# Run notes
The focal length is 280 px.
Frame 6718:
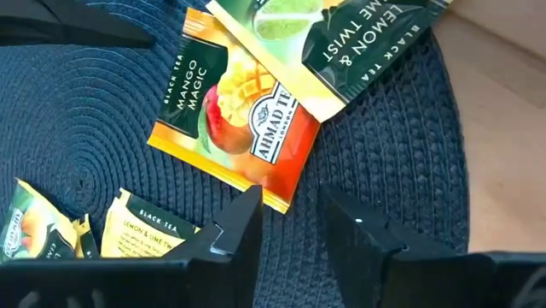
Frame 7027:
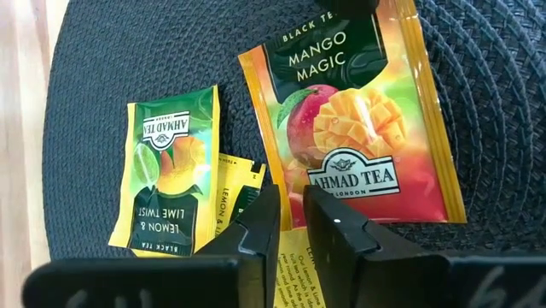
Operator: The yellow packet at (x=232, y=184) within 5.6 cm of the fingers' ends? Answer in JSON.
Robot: {"estimate": true}
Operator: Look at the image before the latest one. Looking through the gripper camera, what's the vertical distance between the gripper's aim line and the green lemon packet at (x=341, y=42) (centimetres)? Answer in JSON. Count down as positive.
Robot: {"down_cm": -5.8}
